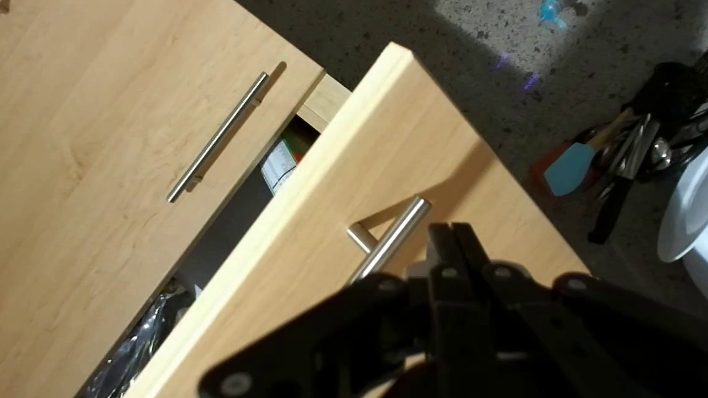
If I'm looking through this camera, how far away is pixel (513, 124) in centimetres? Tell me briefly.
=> Depth: 81.0 centimetres.
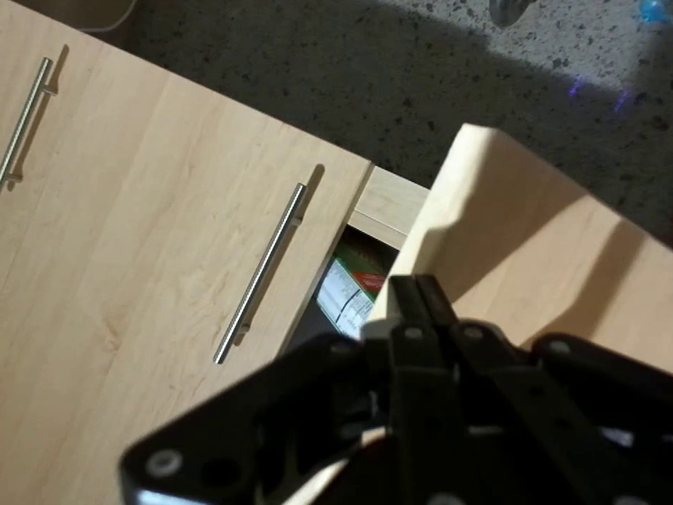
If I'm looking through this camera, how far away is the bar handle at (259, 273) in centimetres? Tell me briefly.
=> Depth: 53.4 centimetres.
